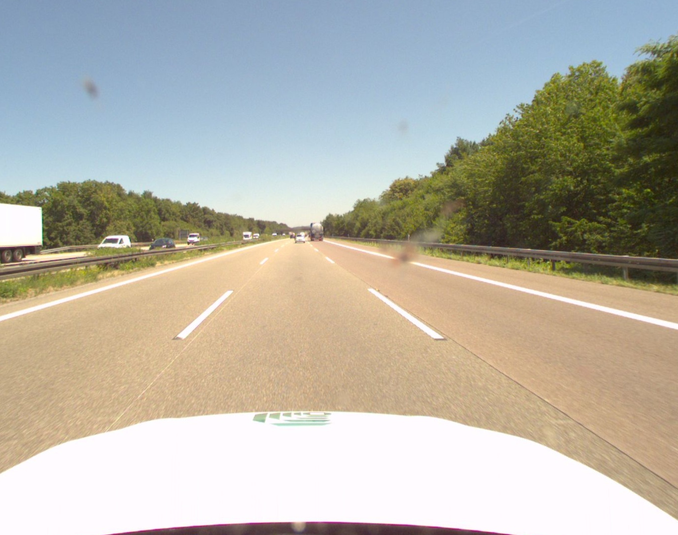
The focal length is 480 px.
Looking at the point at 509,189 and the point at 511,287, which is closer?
the point at 511,287

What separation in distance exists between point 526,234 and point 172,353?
1151 inches

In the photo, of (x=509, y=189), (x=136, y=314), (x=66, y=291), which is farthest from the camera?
(x=509, y=189)

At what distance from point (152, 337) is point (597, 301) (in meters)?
8.94

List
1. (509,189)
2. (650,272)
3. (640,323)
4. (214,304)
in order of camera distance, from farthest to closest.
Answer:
(509,189)
(650,272)
(214,304)
(640,323)

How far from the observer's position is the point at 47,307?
9893mm

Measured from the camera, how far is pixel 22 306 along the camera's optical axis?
1005 centimetres

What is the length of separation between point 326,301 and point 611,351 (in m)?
5.71

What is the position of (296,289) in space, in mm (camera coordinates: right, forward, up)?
(-1268, 13182, -563)

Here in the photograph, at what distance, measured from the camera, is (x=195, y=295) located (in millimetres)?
11774

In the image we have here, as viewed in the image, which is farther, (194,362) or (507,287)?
(507,287)

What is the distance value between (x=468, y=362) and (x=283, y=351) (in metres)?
2.22

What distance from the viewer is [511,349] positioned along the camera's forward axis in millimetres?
6477

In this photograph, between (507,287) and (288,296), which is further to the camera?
(507,287)

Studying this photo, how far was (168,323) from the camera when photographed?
318 inches

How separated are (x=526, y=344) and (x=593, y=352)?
2.39ft

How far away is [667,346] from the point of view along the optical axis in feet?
21.9

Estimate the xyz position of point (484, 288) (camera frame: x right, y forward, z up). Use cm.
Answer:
(366, 1314, -50)

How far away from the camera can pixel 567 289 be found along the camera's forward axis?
12.8 m

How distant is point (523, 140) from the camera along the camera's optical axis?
31.7m

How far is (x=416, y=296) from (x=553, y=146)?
2079 centimetres

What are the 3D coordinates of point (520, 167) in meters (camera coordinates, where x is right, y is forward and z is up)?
(11.54, 32.61, 6.53)

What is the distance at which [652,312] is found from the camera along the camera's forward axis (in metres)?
9.44
